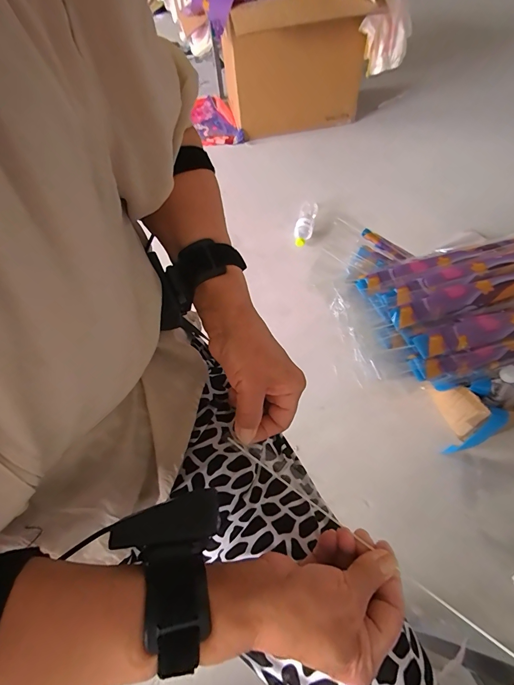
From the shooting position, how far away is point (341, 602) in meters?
0.207

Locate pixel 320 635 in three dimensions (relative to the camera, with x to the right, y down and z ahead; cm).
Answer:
(3.7, 16.9, 19.5)

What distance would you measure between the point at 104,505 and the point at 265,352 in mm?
175

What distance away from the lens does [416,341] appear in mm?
627

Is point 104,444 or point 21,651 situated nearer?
point 21,651

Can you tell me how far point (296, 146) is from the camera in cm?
168.8

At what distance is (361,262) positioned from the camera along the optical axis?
2.565 feet

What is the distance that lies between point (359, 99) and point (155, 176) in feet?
6.368

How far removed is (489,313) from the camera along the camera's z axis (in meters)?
0.667

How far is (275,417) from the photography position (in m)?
0.297

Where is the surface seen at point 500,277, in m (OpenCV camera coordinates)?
(0.487, -0.130, 0.677)

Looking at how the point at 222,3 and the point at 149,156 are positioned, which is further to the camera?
the point at 222,3

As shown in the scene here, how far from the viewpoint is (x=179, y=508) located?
0.788ft

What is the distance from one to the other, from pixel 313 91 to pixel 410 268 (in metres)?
1.411

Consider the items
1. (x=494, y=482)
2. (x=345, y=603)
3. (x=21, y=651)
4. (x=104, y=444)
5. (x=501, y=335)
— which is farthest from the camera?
(x=494, y=482)

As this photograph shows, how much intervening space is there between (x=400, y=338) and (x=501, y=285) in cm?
23.9

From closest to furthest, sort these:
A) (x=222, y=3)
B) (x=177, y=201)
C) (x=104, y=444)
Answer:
1. (x=104, y=444)
2. (x=177, y=201)
3. (x=222, y=3)

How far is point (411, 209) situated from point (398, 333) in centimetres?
86.4

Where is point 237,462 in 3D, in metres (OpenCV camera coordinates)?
(-0.017, 0.107, 0.303)

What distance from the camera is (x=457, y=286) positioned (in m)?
0.679

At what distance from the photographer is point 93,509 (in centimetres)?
26.5

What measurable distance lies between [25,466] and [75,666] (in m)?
0.102
